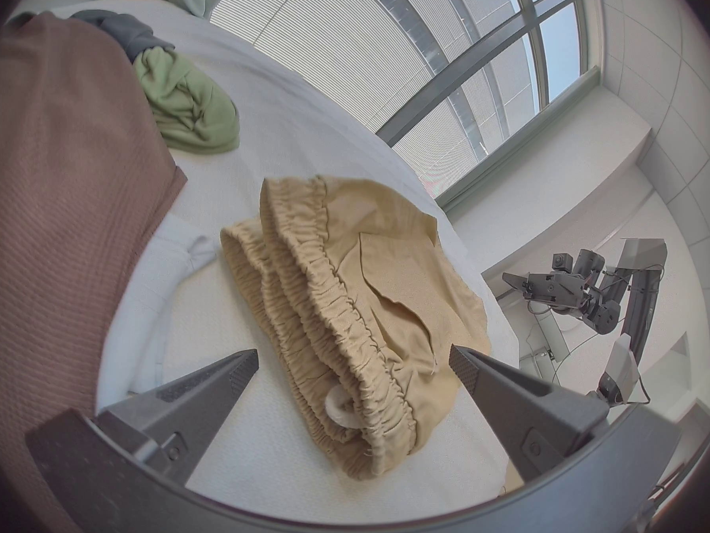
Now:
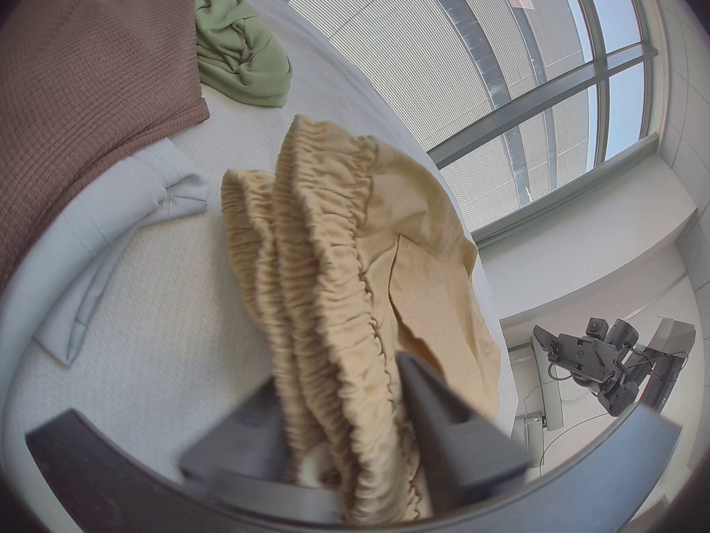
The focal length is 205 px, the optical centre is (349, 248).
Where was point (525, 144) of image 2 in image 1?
[470, 102]
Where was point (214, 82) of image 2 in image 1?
[176, 143]
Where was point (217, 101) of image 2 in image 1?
[186, 161]
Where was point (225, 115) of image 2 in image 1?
[197, 171]
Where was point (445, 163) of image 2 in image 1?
[397, 138]
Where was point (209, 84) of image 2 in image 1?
[173, 147]
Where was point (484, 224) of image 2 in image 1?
[447, 186]
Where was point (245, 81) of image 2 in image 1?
[203, 137]
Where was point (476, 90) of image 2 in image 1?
[412, 59]
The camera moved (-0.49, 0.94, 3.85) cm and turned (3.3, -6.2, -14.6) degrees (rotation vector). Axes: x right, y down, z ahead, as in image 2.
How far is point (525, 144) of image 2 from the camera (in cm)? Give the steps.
Same point in image 1: (470, 102)
Lens distortion: too large to triangulate
Estimated depth: about 109.9 cm
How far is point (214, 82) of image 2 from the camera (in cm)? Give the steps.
Same point in image 1: (176, 143)
Lens distortion: too large to triangulate
Estimated depth: about 9.6 cm
